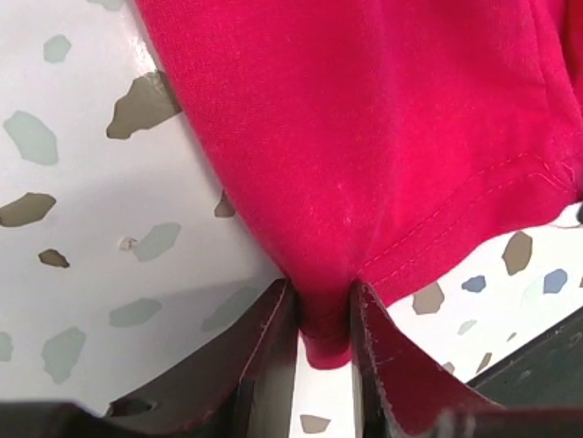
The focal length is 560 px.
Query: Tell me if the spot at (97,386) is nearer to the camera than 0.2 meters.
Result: Yes.
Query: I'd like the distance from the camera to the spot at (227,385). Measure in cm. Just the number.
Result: 8.3
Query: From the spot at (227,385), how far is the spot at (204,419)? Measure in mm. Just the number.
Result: 19
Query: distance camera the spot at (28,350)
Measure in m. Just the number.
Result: 0.128
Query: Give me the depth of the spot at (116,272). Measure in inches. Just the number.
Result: 5.1
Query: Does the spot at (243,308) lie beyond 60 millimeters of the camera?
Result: Yes.
